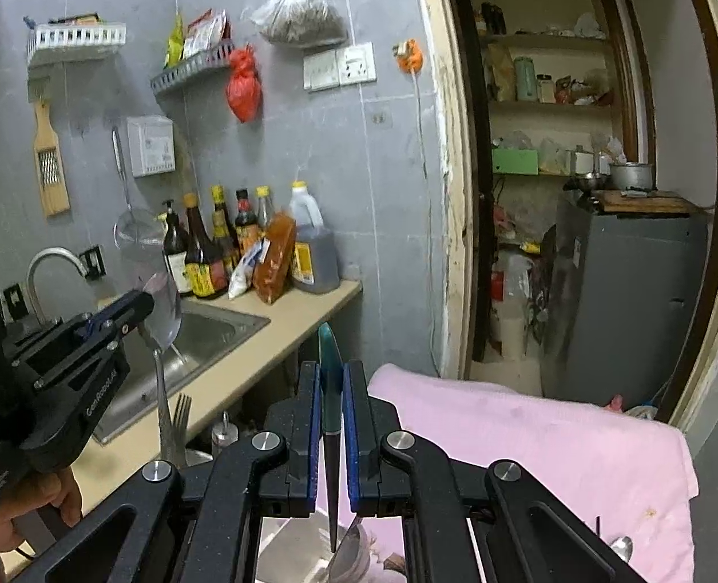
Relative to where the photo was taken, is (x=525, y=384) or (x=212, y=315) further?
(x=525, y=384)

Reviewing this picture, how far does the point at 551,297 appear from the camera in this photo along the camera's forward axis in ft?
4.624

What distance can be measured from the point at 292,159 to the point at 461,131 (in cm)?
39.5

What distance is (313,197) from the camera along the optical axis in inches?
31.46

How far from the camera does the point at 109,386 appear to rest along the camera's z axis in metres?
0.132

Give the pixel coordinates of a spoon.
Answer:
(163, 317)

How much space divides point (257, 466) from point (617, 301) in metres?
1.157

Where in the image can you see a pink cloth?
(523,440)

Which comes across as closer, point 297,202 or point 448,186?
point 448,186

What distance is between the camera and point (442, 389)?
453 mm

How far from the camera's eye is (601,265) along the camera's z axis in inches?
34.04

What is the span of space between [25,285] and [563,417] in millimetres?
997

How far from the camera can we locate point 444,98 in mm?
598

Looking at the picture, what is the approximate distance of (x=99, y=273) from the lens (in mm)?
677

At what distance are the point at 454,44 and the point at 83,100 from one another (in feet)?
2.854

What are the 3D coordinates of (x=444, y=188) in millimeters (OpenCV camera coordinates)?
(174, -205, 674)

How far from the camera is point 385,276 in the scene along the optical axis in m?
0.805

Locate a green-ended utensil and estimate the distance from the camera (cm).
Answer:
(329,355), 11.7 cm

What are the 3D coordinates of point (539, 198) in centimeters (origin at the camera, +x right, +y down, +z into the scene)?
(100.9, -49.9, 171.4)

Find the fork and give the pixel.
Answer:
(181, 420)

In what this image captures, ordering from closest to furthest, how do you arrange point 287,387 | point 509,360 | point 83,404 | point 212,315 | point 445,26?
point 83,404, point 445,26, point 212,315, point 287,387, point 509,360
